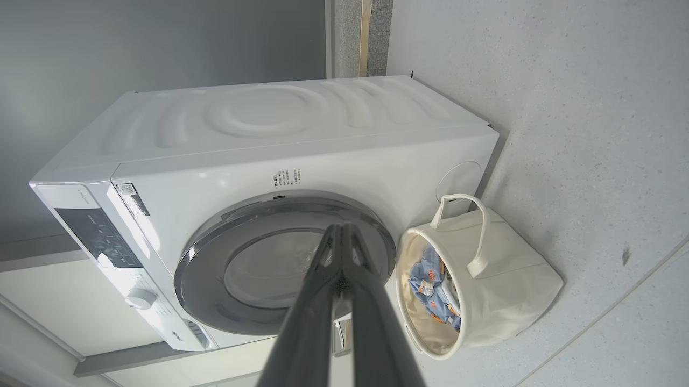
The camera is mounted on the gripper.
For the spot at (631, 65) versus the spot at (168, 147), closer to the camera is the spot at (631, 65).
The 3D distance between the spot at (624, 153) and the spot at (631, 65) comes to 4 in.
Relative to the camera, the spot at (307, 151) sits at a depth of 16 in.
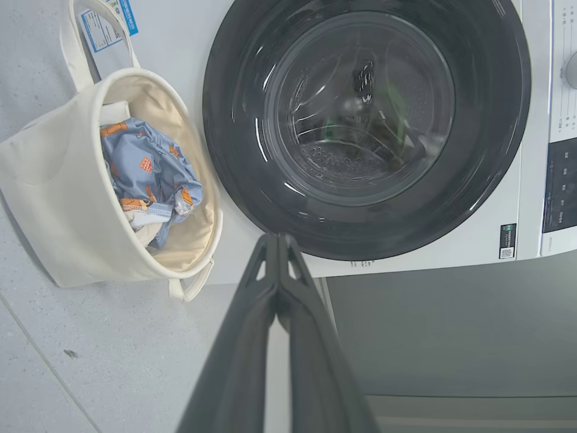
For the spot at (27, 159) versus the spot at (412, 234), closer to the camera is the spot at (27, 159).
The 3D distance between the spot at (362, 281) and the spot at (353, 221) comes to 50 in.
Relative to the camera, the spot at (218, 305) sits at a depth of 36 in.
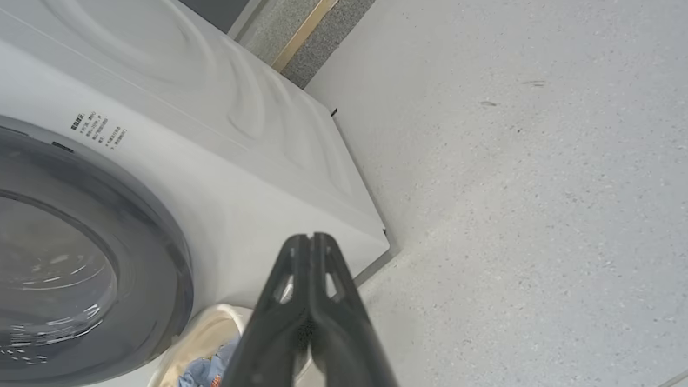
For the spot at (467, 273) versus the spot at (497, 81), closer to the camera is the spot at (467, 273).
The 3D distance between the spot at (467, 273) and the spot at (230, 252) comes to 12 in.
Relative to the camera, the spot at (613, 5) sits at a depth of 23 in.
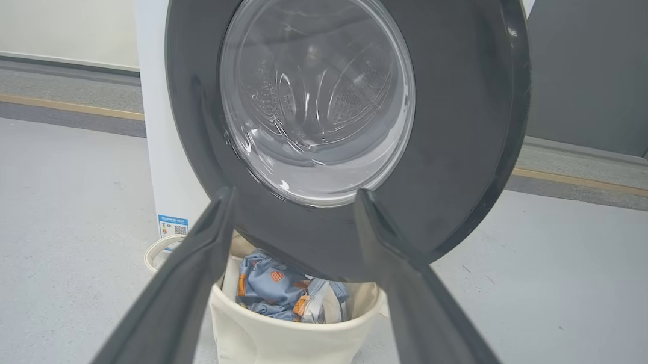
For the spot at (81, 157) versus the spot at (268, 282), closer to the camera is the spot at (268, 282).
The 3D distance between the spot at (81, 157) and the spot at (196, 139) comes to 34 in.
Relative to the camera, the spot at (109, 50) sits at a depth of 50 in.
